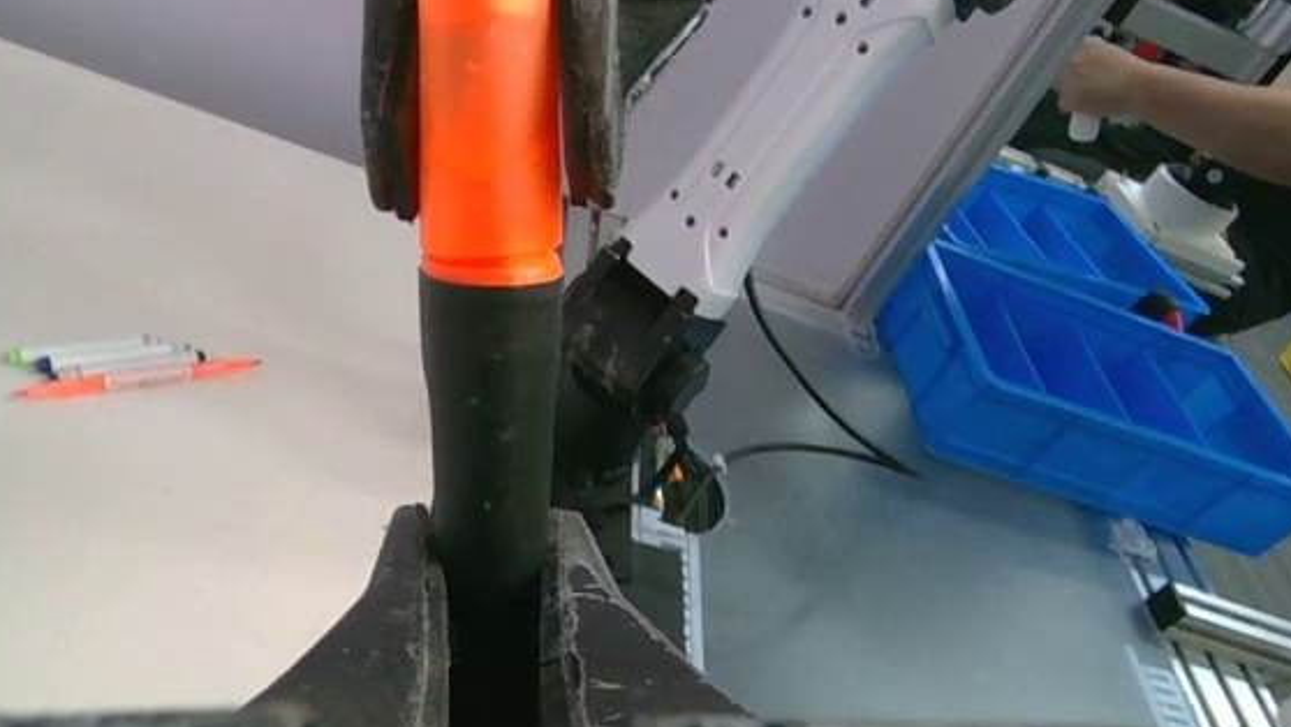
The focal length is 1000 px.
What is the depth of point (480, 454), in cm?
11.2
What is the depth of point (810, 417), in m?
0.79
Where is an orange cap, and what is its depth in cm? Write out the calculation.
Pixel: (491, 153)
Opposite edges: (421, 120), (557, 119)
Apparent span = sqrt((557 - 421)**2 + (120 - 119)**2) = 136 px
Physical span ~ 1.5 cm
Depth = focal length * physical span / apparent span = 1000 * 1.5 / 136 = 11.0 cm
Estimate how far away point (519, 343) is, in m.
0.11
